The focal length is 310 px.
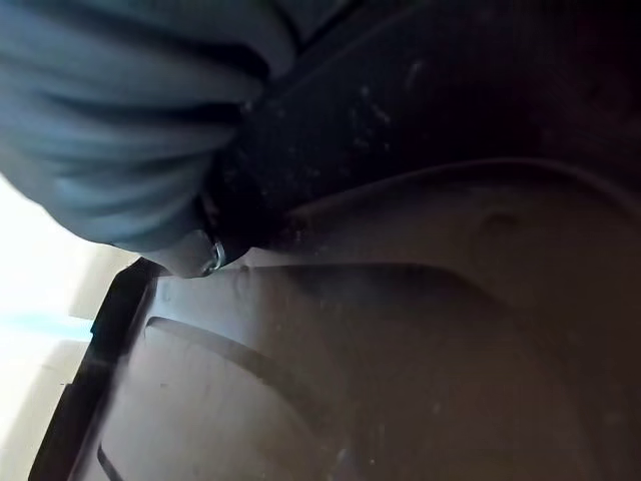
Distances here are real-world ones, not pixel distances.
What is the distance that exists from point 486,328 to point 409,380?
31 mm

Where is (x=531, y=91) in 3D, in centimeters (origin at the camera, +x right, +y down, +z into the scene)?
(5.9, -4.3, 8.3)

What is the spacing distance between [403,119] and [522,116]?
0.105 feet

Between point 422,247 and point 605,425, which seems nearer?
point 605,425

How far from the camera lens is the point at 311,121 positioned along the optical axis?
0.096 meters

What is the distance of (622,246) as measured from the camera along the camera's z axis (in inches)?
3.27

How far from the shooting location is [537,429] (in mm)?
86

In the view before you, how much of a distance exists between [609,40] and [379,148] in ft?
0.192

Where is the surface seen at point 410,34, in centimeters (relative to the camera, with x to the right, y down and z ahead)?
(2.5, -5.2, 7.5)

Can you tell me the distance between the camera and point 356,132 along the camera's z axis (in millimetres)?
99

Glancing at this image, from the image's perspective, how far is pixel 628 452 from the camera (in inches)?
2.88

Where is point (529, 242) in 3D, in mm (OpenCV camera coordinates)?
(69, -4, 98)

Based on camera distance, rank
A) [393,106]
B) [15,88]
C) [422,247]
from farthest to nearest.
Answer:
[422,247] > [393,106] > [15,88]

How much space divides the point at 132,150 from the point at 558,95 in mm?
110

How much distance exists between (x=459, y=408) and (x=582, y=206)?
70 millimetres

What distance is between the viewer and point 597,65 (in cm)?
7.5

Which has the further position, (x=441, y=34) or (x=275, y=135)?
(x=275, y=135)

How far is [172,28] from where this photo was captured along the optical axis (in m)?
0.061

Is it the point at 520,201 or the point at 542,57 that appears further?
the point at 520,201

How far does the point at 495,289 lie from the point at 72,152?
0.125m

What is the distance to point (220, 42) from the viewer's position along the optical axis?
67 mm

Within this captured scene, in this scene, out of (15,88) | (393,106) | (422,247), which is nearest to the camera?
(15,88)

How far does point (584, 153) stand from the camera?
0.088 m
